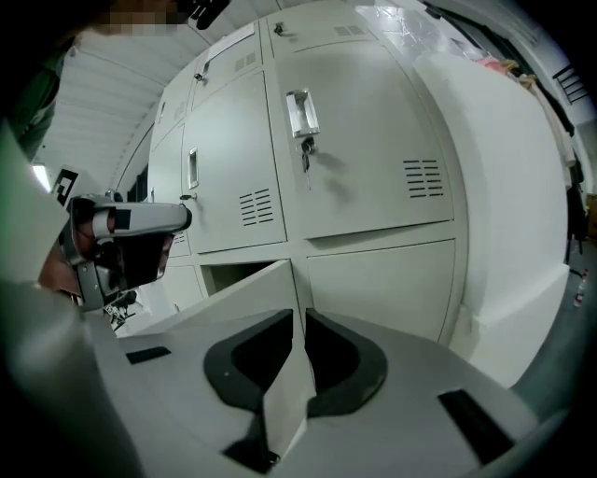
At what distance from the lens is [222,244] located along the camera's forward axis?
0.285 metres

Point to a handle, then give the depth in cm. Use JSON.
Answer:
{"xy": [298, 112], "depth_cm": 19.0}

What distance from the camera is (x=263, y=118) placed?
0.734 feet

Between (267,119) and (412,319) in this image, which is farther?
(267,119)

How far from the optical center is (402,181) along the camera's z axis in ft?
0.570

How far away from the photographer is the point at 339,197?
7.77 inches

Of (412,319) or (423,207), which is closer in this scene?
(423,207)

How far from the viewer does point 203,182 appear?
0.924 feet

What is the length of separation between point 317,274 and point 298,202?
12.5 cm

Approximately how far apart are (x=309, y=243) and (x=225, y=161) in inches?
9.68

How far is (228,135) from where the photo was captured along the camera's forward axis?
249 mm

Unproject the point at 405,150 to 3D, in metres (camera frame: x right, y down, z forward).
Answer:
(0.163, -0.137, 0.165)

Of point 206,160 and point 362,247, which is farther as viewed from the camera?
point 206,160

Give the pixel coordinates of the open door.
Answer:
(247,293)

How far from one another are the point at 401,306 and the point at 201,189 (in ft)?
1.576

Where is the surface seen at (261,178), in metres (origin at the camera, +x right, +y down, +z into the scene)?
(-0.069, -0.111, 0.242)

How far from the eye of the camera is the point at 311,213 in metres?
0.209

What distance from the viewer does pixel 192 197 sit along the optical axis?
11.44 inches

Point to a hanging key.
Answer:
(304, 153)

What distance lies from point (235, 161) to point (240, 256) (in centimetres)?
19.7
